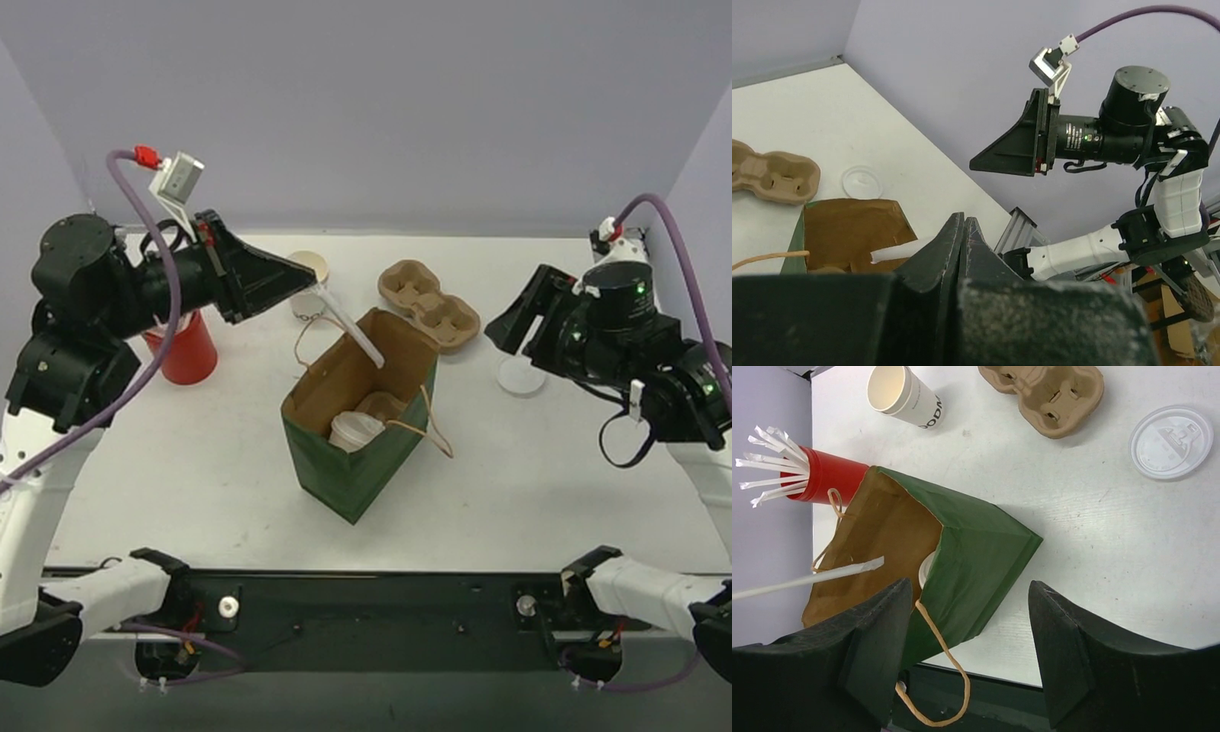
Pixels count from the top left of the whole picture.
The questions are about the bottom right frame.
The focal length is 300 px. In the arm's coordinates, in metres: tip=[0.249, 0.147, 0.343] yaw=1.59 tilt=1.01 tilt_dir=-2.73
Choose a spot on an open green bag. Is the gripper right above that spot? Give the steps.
Open green bag: at (983, 549)
Spot straight below the gripper: (1090, 567)
Error right in the picture: about -0.080 m
Error up in the picture: about 0.023 m
Picture right, in the arm's axes = (cos(yaw), sin(yaw)) = (cos(1.59), sin(1.59)) = (-0.019, 1.000)
Picture up, in the arm's axes = (-sin(yaw), cos(yaw)) = (-1.000, -0.019)
Move = error right * picture right + error up * picture up = -0.080 * (-0.019, 1.000) + 0.023 * (-1.000, -0.019) = (-0.021, -0.080) m
Target = tip + move = (0.249, 0.147) + (-0.021, -0.080) = (0.228, 0.067) m
Length of the move = sqrt((-0.021)^2 + (-0.080)^2) = 0.083 m
Lined up (within 0.02 m)? 0.083 >= 0.02, so no
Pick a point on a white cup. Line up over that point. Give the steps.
White cup: at (911, 400)
Spot straight below the gripper: (1090, 567)
Error right in the picture: about -0.258 m
Error up in the picture: about 0.271 m
Picture right, in the arm's axes = (cos(yaw), sin(yaw)) = (cos(1.59), sin(1.59)) = (-0.019, 1.000)
Picture up, in the arm's axes = (-sin(yaw), cos(yaw)) = (-1.000, -0.019)
Move = error right * picture right + error up * picture up = -0.258 * (-0.019, 1.000) + 0.271 * (-1.000, -0.019) = (-0.266, -0.263) m
Target = tip + move = (0.249, 0.147) + (-0.266, -0.263) = (-0.017, -0.116) m
Length of the move = sqrt((-0.266)^2 + (-0.263)^2) = 0.374 m
Lined up before moving (within 0.02 m)? 0.374 >= 0.02, so no
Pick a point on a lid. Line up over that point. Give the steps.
Lid: at (1172, 443)
Spot straight below the gripper: (1090, 567)
Error right in the picture: about 0.105 m
Error up in the picture: about 0.164 m
Picture right, in the arm's axes = (cos(yaw), sin(yaw)) = (cos(1.59), sin(1.59)) = (-0.019, 1.000)
Picture up, in the arm's axes = (-sin(yaw), cos(yaw)) = (-1.000, -0.019)
Move = error right * picture right + error up * picture up = 0.105 * (-0.019, 1.000) + 0.164 * (-1.000, -0.019) = (-0.166, 0.102) m
Target = tip + move = (0.249, 0.147) + (-0.166, 0.102) = (0.083, 0.249) m
Length of the move = sqrt((-0.166)^2 + 0.102^2) = 0.195 m
Lined up before moving (within 0.02 m)? 0.195 >= 0.02, so no
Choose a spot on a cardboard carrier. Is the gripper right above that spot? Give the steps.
Cardboard carrier: at (1048, 397)
Spot straight below the gripper: (1090, 567)
Error right in the picture: about -0.053 m
Error up in the picture: about 0.259 m
Picture right, in the arm's axes = (cos(yaw), sin(yaw)) = (cos(1.59), sin(1.59)) = (-0.019, 1.000)
Picture up, in the arm's axes = (-sin(yaw), cos(yaw)) = (-1.000, -0.019)
Move = error right * picture right + error up * picture up = -0.053 * (-0.019, 1.000) + 0.259 * (-1.000, -0.019) = (-0.258, -0.058) m
Target = tip + move = (0.249, 0.147) + (-0.258, -0.058) = (-0.009, 0.089) m
Length of the move = sqrt((-0.258)^2 + (-0.058)^2) = 0.264 m
Lined up (within 0.02 m)? 0.264 >= 0.02, so no
